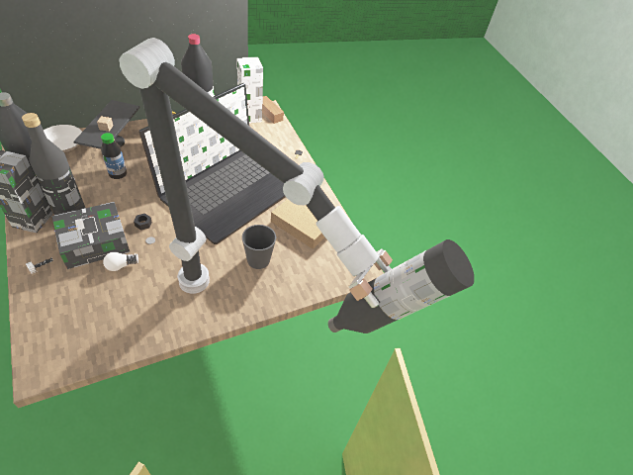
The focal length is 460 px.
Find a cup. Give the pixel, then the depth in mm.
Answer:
[258,240], 1215 mm

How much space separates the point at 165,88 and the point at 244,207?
0.62 meters

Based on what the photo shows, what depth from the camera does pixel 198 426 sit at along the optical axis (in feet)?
6.00

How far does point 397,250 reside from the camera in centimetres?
252.3

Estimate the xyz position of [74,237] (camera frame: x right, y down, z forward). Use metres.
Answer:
(-0.581, 0.001, 1.134)

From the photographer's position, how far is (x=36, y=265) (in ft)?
3.69

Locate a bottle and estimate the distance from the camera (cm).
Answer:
[407,289], 78.7 cm

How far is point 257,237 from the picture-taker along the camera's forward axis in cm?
120.8

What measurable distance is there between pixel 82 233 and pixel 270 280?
46.9 centimetres

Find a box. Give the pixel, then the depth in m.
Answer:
(89, 235), 1.144 m

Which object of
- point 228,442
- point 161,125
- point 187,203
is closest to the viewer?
point 161,125

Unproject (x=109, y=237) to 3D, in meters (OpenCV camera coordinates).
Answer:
(-0.505, -0.001, 1.146)

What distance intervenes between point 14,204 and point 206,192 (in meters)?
0.46

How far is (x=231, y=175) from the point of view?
1.41 metres

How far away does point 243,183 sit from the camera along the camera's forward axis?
1.39m

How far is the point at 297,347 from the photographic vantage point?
6.850ft

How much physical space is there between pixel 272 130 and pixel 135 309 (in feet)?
2.56

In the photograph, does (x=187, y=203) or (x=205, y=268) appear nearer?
(x=187, y=203)

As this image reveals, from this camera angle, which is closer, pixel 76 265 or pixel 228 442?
pixel 76 265

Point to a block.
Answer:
(272, 111)

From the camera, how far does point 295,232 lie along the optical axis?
1272 millimetres
